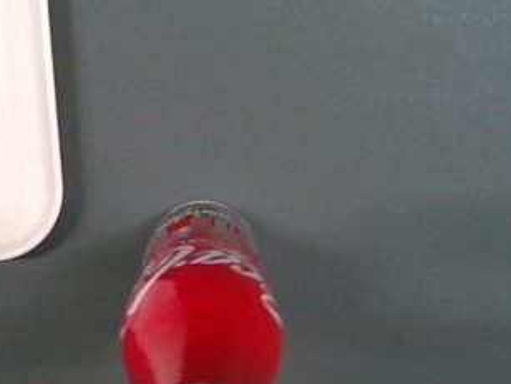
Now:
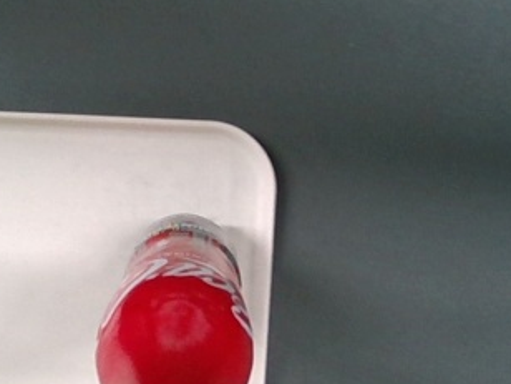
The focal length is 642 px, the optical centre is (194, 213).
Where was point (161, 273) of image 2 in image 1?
moved
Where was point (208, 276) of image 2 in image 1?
moved
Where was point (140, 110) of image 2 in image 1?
out of view
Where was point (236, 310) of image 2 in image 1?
moved
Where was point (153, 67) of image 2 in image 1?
out of view
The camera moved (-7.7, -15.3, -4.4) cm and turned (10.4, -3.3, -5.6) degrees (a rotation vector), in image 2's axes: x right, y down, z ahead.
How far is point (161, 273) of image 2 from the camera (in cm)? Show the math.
In image 1: it moved, so can't triangulate
Estimated depth: about 20.7 cm
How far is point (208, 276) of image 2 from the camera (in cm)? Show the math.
In image 1: it moved, so can't triangulate
Estimated depth: about 20.7 cm
